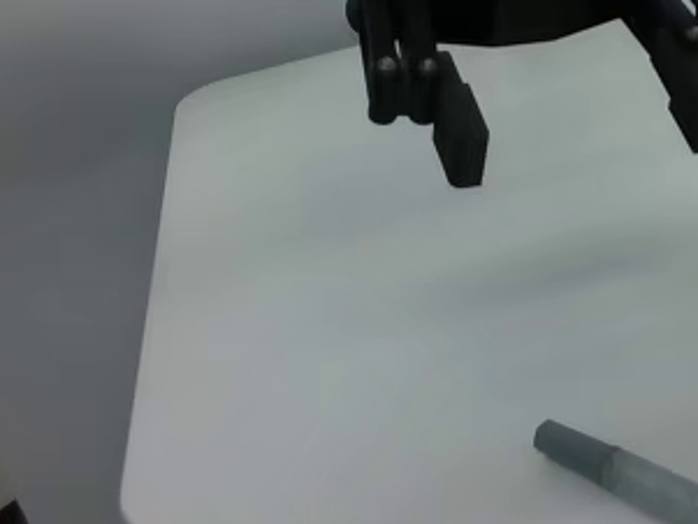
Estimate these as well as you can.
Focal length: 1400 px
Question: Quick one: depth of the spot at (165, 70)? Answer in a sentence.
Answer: I'd say 88.0 centimetres.

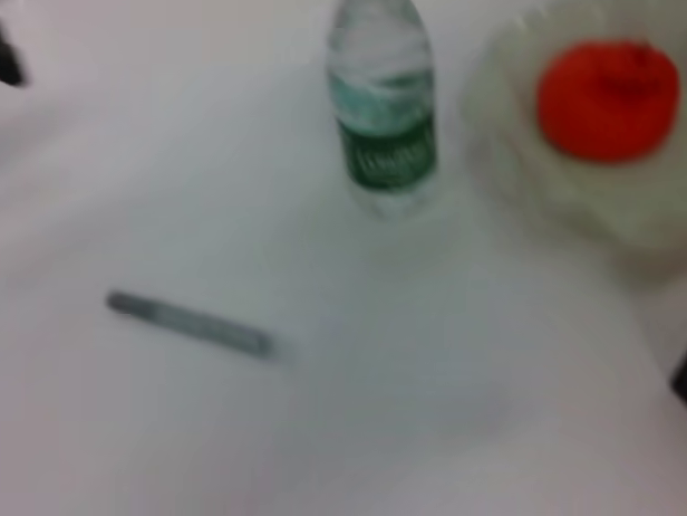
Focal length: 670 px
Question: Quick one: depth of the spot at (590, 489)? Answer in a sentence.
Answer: I'd say 32.7 centimetres.

